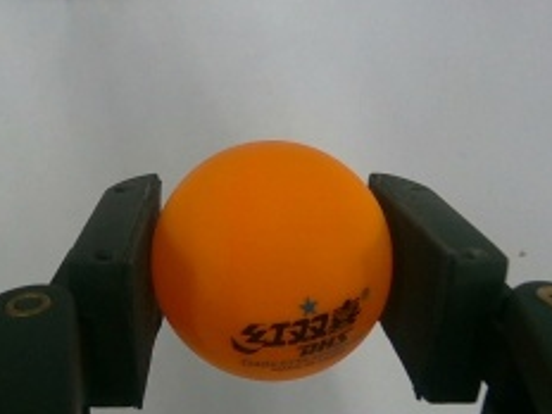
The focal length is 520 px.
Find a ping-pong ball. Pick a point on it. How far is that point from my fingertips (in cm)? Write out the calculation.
Where the fingertips would meet: pixel (268, 258), depth ≈ 11.2 cm
Ping-pong ball: pixel (272, 246), depth ≈ 8.2 cm
Forward = object depth − fingertip depth = 8.2 − 11.2 = -3.0 cm
Right of the fingertips ≈ -0.2 cm
Down from the fingertips ≈ -0.4 cm
Total distance = √(forward² + right² + down²) = √((-3.0)² + (-0.2)² + (-0.4)²) = 3.0 cm
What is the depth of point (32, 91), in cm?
21.2
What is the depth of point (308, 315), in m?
0.082
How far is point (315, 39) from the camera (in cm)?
19.6
